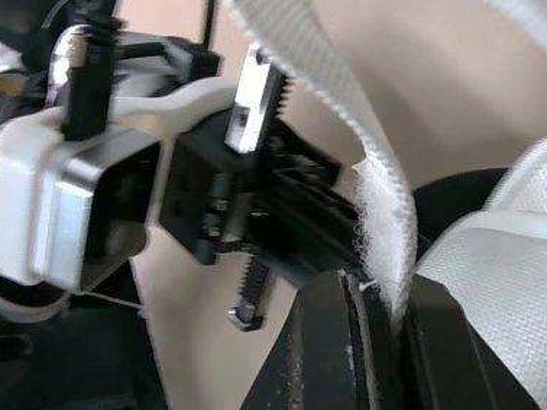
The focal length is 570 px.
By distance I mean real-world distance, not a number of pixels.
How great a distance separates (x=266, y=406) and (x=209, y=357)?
0.768ft

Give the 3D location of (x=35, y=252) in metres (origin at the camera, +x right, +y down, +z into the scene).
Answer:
(-0.064, 0.013, 0.156)

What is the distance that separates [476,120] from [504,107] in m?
0.011

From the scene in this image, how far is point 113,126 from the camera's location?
17.1 cm

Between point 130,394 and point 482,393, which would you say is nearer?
point 482,393

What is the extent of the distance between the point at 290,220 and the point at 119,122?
6.0 cm

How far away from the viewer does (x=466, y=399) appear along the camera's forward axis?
0.061 m

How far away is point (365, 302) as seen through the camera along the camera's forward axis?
75mm

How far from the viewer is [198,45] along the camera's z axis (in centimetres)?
22.5

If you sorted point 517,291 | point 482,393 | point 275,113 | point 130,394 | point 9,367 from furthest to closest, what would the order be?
point 130,394
point 9,367
point 275,113
point 517,291
point 482,393

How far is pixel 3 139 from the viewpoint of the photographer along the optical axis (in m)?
0.150

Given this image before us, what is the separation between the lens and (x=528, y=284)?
116 mm

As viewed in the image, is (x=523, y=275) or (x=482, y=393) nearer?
(x=482, y=393)

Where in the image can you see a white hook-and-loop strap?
[333, 70]

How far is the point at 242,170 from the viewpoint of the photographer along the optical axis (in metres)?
0.179

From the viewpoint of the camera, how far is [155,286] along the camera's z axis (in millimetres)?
361

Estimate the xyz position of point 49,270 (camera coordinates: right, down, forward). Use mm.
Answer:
(-61, 18, 158)

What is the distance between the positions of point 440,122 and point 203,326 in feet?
0.549
